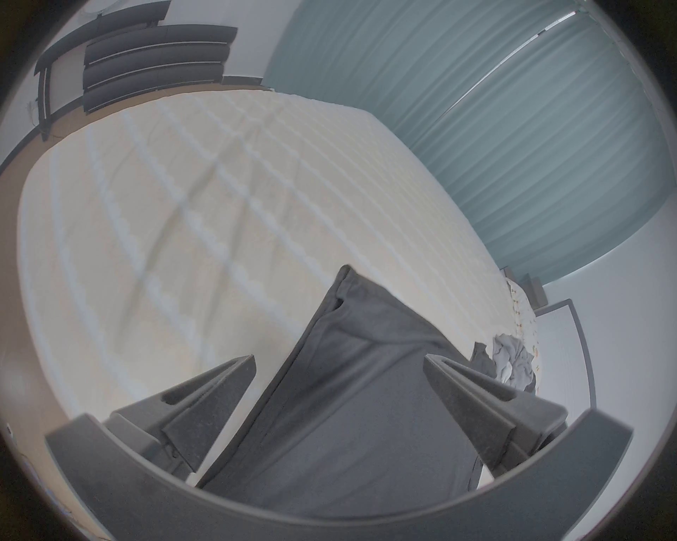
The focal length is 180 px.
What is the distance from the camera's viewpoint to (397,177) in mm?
550

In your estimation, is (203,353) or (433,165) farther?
(433,165)

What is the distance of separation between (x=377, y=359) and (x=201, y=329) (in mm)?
198

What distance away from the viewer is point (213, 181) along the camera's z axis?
0.199 m

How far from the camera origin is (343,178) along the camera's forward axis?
0.365 m

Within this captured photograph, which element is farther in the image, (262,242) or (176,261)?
(262,242)

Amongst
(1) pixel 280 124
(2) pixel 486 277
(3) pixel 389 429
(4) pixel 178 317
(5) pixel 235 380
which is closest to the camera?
(5) pixel 235 380

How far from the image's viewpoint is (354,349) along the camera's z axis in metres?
0.200

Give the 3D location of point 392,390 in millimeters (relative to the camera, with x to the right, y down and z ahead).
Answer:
(73, 156, 207)

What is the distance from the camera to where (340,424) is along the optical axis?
0.516 feet

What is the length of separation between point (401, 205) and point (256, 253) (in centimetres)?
40.1

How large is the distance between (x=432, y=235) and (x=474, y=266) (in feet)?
1.058

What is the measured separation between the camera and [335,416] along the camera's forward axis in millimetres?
158

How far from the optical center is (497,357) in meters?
0.434

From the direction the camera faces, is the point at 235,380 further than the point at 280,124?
No

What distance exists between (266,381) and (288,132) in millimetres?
459

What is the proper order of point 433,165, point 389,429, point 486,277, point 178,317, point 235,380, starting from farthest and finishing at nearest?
point 433,165 > point 486,277 > point 389,429 > point 178,317 > point 235,380

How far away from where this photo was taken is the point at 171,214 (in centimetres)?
15.5

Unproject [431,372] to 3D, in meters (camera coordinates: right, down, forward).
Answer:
(0.050, 0.054, 0.082)

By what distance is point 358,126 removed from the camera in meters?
0.621

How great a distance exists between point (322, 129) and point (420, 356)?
581 millimetres

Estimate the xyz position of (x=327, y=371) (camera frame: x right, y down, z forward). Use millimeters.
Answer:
(-10, 104, 175)
